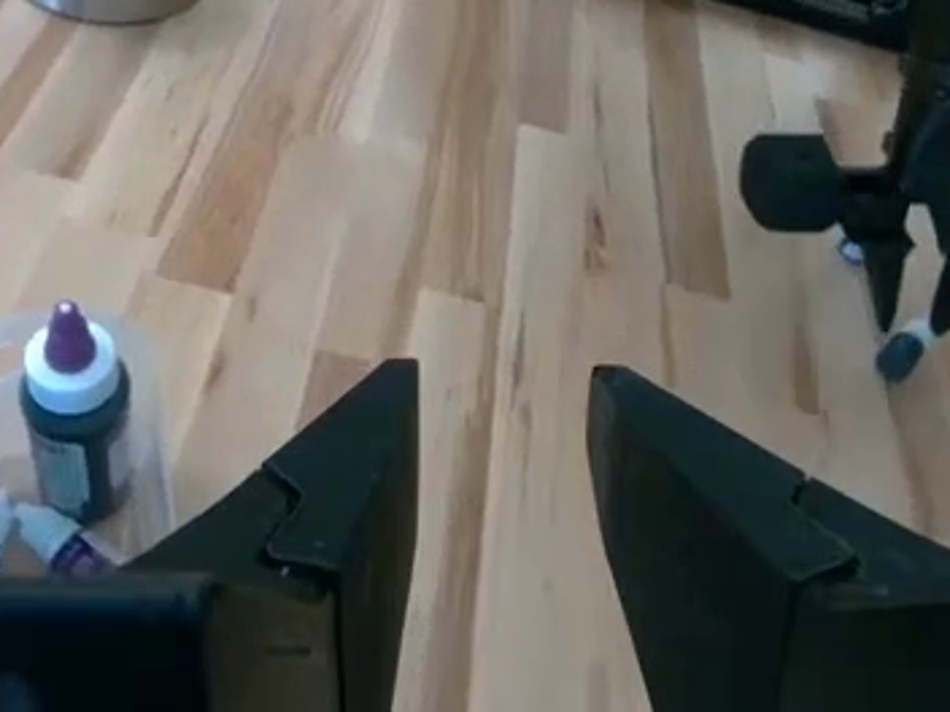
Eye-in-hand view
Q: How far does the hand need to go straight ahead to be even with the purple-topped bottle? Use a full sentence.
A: The gripper's remaining advance to be level with the purple-topped bottle is 14.9 cm.
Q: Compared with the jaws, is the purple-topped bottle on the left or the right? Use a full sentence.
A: Relative to the end effector, the purple-topped bottle falls on the left.
